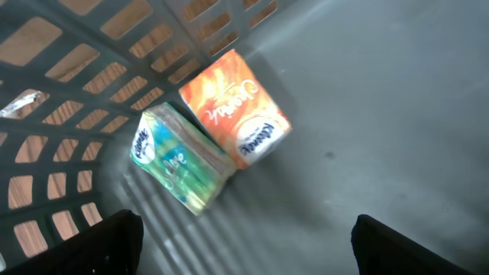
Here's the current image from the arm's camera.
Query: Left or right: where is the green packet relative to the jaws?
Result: Left.
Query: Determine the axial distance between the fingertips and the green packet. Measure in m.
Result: 0.077 metres.
